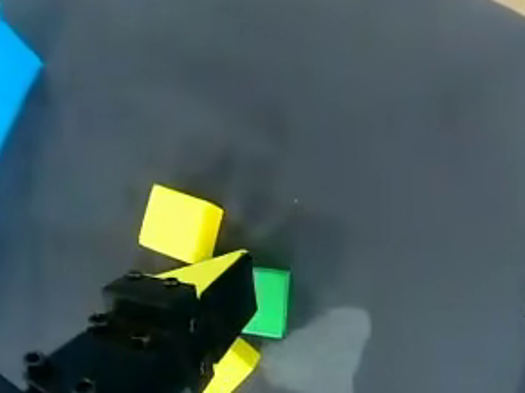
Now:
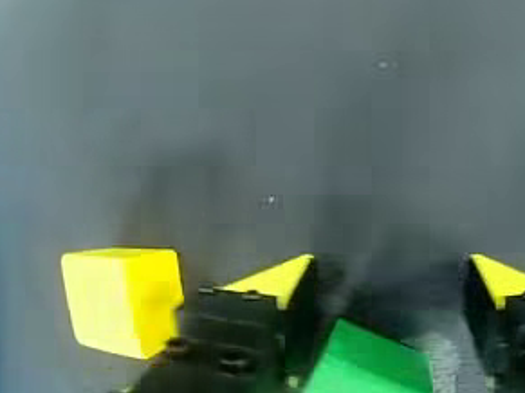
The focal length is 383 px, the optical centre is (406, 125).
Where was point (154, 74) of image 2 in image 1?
[244, 101]
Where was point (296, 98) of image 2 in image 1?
[330, 153]
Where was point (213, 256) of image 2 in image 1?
[247, 225]
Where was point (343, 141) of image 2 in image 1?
[348, 186]
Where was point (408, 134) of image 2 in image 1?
[384, 195]
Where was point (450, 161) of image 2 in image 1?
[402, 217]
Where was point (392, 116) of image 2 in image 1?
[379, 182]
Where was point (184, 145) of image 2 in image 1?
[252, 152]
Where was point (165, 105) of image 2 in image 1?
[246, 123]
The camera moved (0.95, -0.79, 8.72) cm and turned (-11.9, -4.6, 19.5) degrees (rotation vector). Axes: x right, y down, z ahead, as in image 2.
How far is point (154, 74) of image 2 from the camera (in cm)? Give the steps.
Same point in image 1: (244, 101)
Lens distortion: too large to triangulate
Depth ~ 11.5 cm
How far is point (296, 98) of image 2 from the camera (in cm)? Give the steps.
Same point in image 1: (330, 153)
Lens distortion: small
Corrected for the turn = (330, 153) rotated by (11.9, 4.6, -19.5) degrees = (361, 93)
Shift in x = 361 - 296 = 65 px
Pixels from centre = 361 - 406 = -45 px
Depth = (focal length * move right - pixels from centre * move ahead) / shift = (383 * 0.95 - (-45) * 8.72) / 65 = (363.85 - (-392.4)) / 65 = 756.25 / 65 = 11.6 cm
